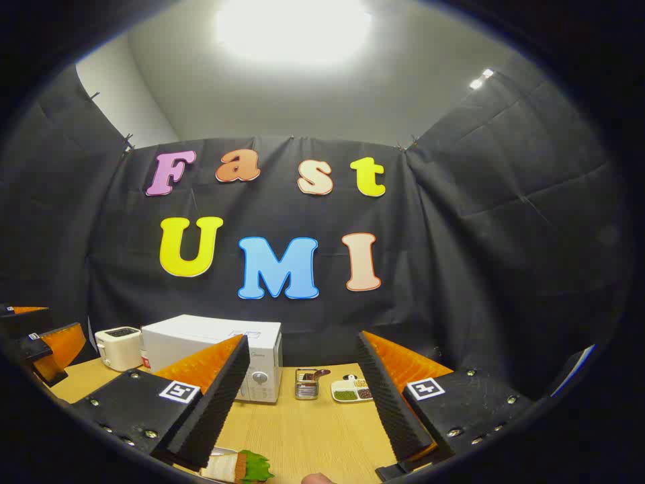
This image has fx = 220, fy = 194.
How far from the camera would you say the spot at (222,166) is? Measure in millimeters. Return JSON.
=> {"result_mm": 994}
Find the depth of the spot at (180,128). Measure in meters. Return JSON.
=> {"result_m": 1.998}
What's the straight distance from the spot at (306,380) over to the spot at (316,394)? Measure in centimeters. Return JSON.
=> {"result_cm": 6.0}
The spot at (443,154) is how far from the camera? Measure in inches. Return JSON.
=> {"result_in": 35.6}
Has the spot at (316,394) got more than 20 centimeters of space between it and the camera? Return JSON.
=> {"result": true}
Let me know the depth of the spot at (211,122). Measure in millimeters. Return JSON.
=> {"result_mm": 2055}
